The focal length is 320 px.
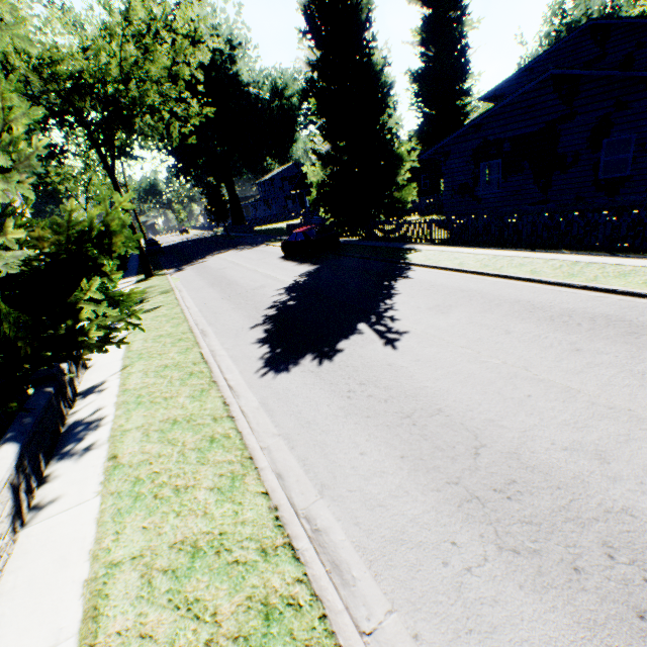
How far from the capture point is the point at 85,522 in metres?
4.00

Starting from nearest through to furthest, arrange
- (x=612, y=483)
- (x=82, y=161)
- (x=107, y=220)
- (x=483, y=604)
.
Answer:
(x=483, y=604), (x=612, y=483), (x=107, y=220), (x=82, y=161)

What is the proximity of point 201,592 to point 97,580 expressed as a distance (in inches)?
47.1

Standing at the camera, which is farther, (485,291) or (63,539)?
(485,291)

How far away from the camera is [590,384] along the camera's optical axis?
16.0 ft

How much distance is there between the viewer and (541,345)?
614 centimetres

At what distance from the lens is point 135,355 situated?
354 inches

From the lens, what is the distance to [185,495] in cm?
410

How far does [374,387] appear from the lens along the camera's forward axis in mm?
5781

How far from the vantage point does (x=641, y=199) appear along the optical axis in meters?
14.0

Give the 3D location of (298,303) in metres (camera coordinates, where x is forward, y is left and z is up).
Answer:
(11.21, 0.86, 0.68)

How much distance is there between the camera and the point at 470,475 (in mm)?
3797

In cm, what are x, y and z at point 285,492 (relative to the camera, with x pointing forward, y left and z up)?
(403, 47, -211)

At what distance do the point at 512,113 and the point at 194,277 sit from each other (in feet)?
62.6

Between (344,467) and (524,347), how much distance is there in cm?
430

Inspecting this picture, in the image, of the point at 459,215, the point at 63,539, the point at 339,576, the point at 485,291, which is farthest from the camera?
the point at 459,215

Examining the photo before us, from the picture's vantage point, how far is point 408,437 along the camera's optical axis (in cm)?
453

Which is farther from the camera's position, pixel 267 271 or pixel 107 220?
pixel 267 271

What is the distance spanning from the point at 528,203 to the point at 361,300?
489 inches

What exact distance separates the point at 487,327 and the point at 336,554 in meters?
5.76

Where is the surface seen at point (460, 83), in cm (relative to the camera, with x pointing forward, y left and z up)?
(3828, -1621, 2841)

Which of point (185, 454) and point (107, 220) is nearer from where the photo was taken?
point (185, 454)

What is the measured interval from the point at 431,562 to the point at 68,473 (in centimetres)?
521
